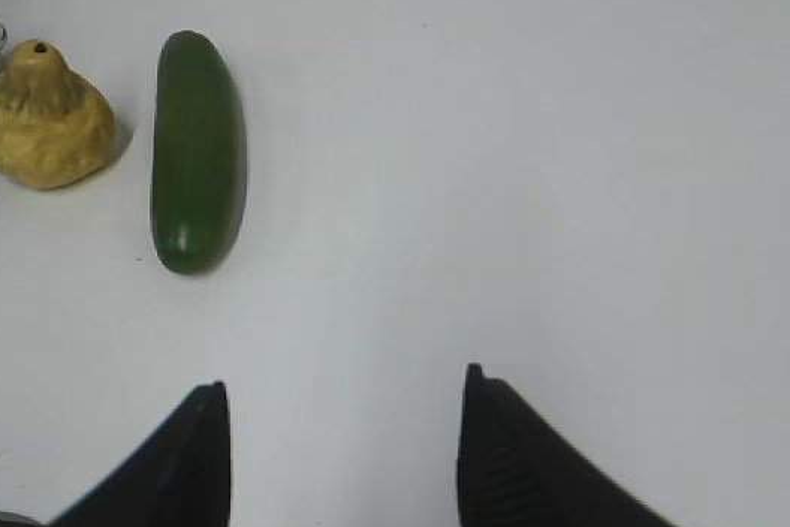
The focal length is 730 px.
<question>Before grasping the cucumber, should you move the gripper right?
[1] Yes [2] No</question>
<answer>[2] No</answer>
<question>Teleop check — nudging the hand 200 mm forward, would it still be short of the cucumber?
[1] Yes [2] No</question>
<answer>[1] Yes</answer>
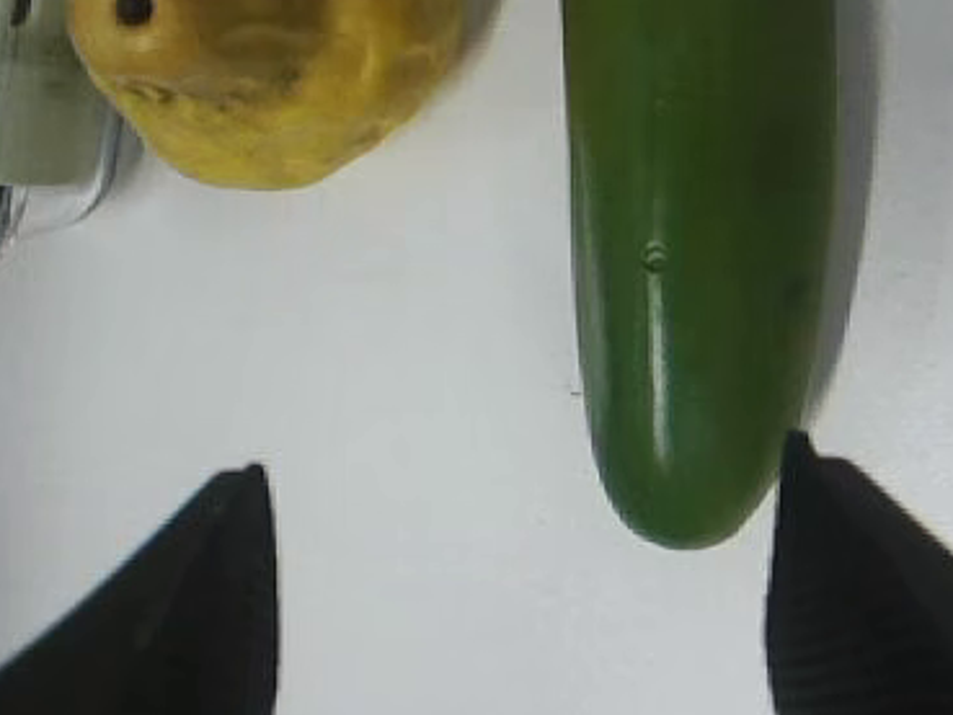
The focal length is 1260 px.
<question>Before grasping the pear, should you move the gripper right?
[1] No [2] Yes</question>
<answer>[1] No</answer>
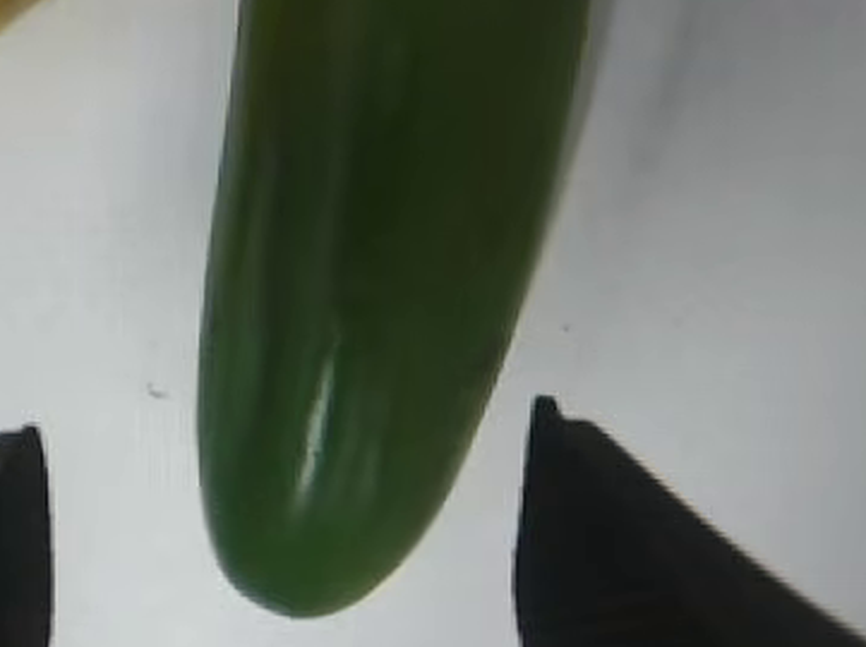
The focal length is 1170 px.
<question>Before grasping the cucumber, should you move the gripper right?
[1] No [2] Yes</question>
<answer>[2] Yes</answer>
